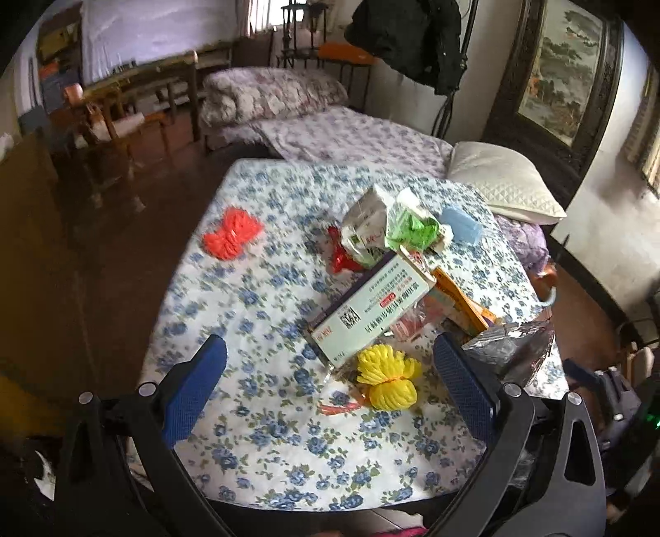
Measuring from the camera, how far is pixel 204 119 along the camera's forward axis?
1.126 m

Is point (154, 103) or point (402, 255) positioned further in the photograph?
point (154, 103)

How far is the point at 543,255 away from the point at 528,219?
0.388 ft

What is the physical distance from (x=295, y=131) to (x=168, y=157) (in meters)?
0.865

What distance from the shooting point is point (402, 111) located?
1.386m

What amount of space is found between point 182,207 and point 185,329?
1.124m

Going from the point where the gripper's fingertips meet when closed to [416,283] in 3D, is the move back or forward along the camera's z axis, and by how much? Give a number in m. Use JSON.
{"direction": "forward", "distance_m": 0.064}

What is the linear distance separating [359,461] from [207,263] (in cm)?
25.2

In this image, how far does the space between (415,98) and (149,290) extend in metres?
1.750

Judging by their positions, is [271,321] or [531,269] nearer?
[271,321]

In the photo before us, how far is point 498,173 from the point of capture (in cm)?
62.6

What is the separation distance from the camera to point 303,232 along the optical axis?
0.316 metres

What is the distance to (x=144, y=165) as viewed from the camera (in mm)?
1205

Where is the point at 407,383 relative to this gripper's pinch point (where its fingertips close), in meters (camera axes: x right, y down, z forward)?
(0.060, 0.056, 0.044)

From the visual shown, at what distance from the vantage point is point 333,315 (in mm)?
209

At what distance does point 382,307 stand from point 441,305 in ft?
0.191

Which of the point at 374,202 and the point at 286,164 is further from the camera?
the point at 286,164

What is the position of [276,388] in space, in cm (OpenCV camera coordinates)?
(-4.5, 10.3, 19.1)

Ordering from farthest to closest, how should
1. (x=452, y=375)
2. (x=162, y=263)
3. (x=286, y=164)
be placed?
(x=162, y=263) → (x=286, y=164) → (x=452, y=375)

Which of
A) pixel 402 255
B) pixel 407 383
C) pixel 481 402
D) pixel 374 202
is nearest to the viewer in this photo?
pixel 481 402

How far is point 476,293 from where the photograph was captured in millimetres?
279

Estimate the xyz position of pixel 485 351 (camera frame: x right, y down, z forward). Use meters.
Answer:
(0.113, 0.063, 0.152)

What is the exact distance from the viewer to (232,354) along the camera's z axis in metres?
0.204

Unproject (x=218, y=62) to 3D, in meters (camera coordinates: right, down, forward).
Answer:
(-1.419, -2.562, 2.220)

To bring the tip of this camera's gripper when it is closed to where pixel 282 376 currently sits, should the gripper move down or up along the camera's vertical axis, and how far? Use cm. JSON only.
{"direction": "down", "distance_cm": 6.0}

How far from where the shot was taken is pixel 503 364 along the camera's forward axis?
0.527 ft

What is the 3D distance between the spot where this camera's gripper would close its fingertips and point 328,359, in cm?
8.3
